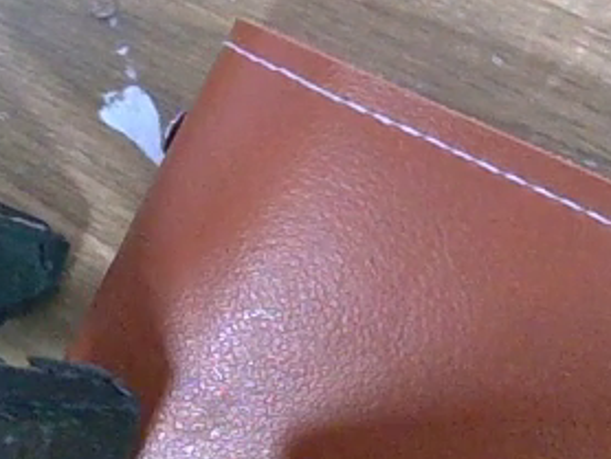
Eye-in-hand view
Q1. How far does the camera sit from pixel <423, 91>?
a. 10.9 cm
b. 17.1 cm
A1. a. 10.9 cm

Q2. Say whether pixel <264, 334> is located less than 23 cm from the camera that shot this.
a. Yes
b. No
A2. a. Yes

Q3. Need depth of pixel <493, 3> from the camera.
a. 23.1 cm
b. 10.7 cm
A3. b. 10.7 cm

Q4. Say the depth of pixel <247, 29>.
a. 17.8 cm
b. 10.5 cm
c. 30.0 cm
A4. b. 10.5 cm

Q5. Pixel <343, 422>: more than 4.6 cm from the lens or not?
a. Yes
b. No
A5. a. Yes

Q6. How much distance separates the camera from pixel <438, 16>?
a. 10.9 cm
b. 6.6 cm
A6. a. 10.9 cm

